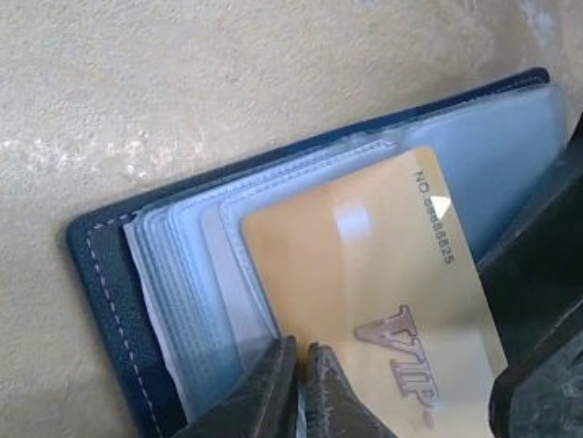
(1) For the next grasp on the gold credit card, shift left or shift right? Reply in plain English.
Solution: Right!
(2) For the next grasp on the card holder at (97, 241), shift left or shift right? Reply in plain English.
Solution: Left!
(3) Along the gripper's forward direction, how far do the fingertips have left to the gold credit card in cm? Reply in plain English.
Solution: About 2.3 centimeters, forward only.
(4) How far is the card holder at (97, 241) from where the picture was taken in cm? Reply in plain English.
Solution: The depth is 13.3 centimeters.
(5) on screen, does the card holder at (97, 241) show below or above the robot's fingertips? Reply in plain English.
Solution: The card holder at (97, 241) appears above the robot's fingertips in the photo.
